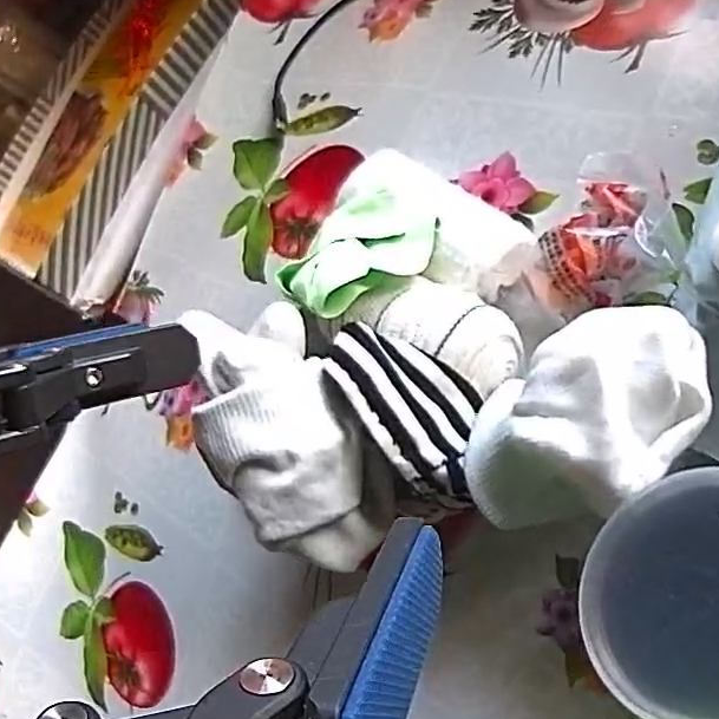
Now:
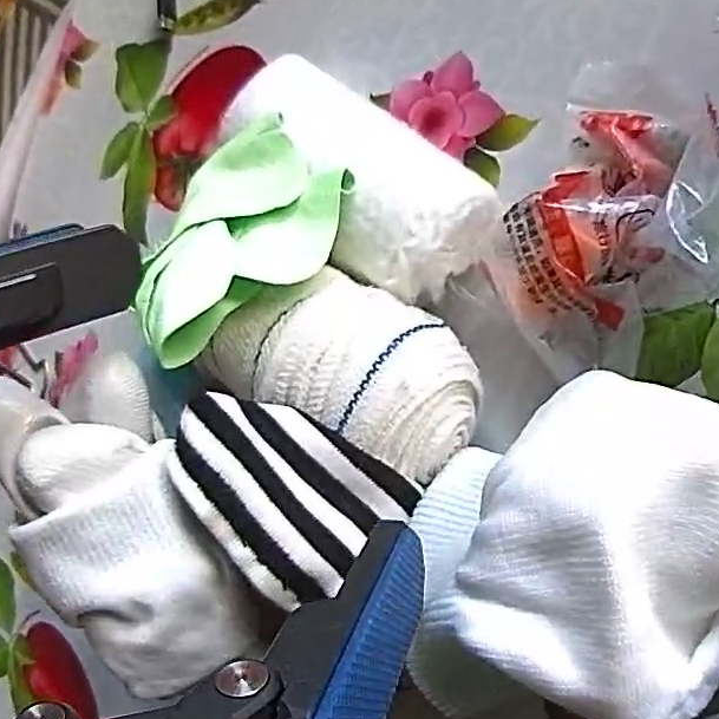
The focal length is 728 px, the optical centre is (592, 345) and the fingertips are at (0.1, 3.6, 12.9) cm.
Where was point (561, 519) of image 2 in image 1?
[575, 360]
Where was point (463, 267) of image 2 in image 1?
[511, 280]
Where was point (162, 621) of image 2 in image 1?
[302, 469]
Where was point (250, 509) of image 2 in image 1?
[380, 390]
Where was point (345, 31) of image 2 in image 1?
[424, 136]
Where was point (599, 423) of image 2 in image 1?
[593, 323]
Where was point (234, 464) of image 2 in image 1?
[370, 363]
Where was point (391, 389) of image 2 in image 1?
[465, 337]
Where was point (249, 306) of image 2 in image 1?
[373, 291]
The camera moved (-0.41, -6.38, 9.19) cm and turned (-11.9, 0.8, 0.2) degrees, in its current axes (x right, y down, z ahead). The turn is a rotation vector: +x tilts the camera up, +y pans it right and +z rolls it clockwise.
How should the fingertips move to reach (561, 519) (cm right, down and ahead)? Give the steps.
Same point in image 1: (575, 360)
Lens distortion: small
Without the rotation = (575, 360) rotated by (11.9, -0.8, -0.2) degrees = (564, 207)
Disparity in y = 207 − 519 = -312 px
Pixels from centre = 207 − 345 = -138 px
Depth = (focal length × move down − pixels from centre × move ahead) ÷ disparity = (728 × (-6.38) − (-138) × 9.19) ÷ (-312) = (-4644.64 − (-1268.22)) ÷ (-312) = -3376.42 ÷ (-312) = 10.8 cm
Right of the camera = (x − centre x) × depth ÷ focal length = (561 − 592) × 10.8 ÷ 728 = -0.5 cm
Down from the camera = (y − centre y) × depth ÷ focal length = (519 − 345) × 10.8 ÷ 728 = 2.6 cm
Offset = (right, down, depth) − fingertips = (-0.5, 2.6, 10.8) − (0.1, 3.6, 12.9) = (-0.6, -1.0, -2.1) cm
Between the fingers? maybe
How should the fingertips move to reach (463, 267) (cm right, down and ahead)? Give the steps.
Same point in image 1: (511, 280)
Lens distortion: small
Without the rotation = (511, 280) rotated by (11.9, -0.8, -0.2) degrees = (497, 122)
Disparity in y = 122 − 267 = -145 px
Pixels from centre = 122 − 345 = -223 px
Depth = (focal length × move down − pixels from centre × move ahead) ÷ disparity = (728 × (-6.38) − (-223) × 9.19) ÷ (-145) = (-4644.64 − (-2049.37)) ÷ (-145) = -2595.27 ÷ (-145) = 17.9 cm
Right of the camera = (x − centre x) × depth ÷ focal length = (463 − 592) × 17.9 ÷ 728 = -3.2 cm
Down from the camera = (y − centre y) × depth ÷ focal length = (267 − 345) × 17.9 ÷ 728 = -1.9 cm
Offset = (right, down, depth) − fingertips = (-3.2, -1.9, 17.9) − (0.1, 3.6, 12.9) = (-3.3, -5.5, 5.0) cm
Between the fingers? no
